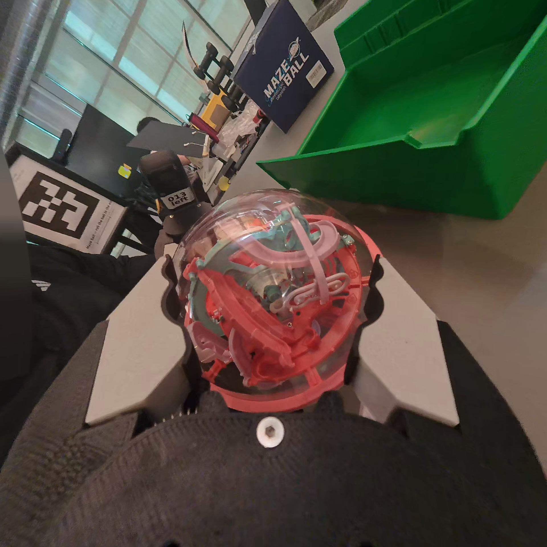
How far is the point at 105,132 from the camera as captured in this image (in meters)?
3.021

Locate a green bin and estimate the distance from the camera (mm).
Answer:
(429, 118), 257 mm

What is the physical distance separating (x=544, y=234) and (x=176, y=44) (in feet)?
18.848

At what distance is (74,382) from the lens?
6.2 centimetres

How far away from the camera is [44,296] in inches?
13.31

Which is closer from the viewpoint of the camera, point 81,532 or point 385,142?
point 81,532

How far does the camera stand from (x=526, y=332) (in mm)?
137

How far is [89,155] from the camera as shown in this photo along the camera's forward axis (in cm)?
307.2

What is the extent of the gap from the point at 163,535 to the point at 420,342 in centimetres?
7.9

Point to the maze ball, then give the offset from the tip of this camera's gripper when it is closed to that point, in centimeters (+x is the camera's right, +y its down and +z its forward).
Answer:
[273,298], offset (0.0, 2.9, -2.6)

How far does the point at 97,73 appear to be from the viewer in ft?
12.421

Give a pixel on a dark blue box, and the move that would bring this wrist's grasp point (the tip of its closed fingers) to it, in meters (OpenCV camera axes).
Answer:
(284, 71), offset (0.023, -0.433, 0.355)

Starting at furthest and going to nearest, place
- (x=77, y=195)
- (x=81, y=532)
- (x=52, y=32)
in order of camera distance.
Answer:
1. (x=52, y=32)
2. (x=77, y=195)
3. (x=81, y=532)

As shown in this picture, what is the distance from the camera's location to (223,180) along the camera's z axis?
854 millimetres

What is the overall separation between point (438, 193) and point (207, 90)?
2.603 metres

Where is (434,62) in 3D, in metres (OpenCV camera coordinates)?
(0.193, -0.253, 0.276)

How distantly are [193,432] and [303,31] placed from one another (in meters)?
0.684

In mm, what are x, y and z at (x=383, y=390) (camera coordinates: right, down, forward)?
(30, 32, 62)

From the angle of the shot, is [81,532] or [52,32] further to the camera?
[52,32]

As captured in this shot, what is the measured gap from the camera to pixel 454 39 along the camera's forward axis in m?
0.246
